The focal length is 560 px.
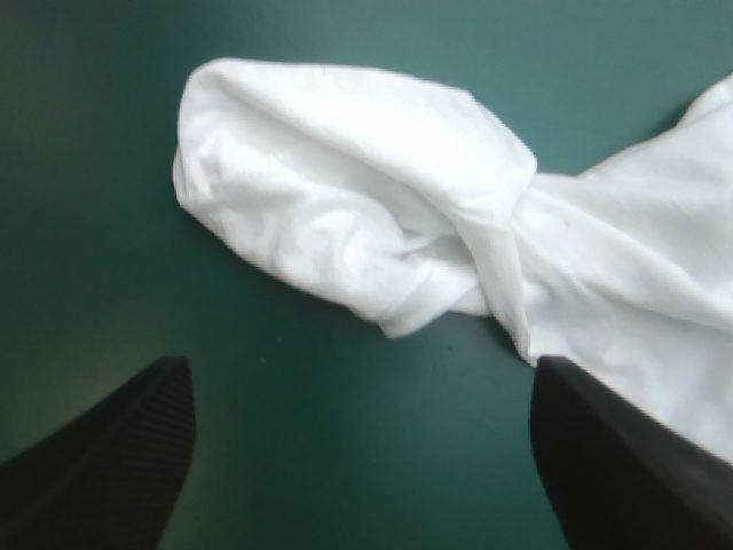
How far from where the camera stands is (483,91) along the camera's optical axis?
0.300 m

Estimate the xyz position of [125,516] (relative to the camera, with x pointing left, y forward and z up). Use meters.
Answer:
(0.037, 0.089, -0.042)

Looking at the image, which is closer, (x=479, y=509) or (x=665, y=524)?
(x=665, y=524)

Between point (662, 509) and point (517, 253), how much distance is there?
0.715 ft

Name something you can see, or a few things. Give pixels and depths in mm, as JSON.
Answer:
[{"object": "rolled white lobe", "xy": [344, 218], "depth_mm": 285}]

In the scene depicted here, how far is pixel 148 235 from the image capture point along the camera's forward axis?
0.957 ft

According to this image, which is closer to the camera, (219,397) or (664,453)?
(664,453)

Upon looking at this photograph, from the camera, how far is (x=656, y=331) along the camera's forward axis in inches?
11.28

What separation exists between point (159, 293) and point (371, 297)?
110 millimetres

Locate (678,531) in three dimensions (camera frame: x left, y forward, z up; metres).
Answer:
(-0.038, 0.069, -0.034)

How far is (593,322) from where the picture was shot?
11.24 inches

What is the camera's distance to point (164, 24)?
0.301m

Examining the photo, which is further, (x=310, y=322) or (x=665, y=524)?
(x=310, y=322)

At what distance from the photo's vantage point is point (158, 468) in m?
0.101

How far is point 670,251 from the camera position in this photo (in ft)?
0.955

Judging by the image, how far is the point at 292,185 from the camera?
286mm

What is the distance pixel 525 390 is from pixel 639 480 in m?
0.218

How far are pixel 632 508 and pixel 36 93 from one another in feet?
1.053
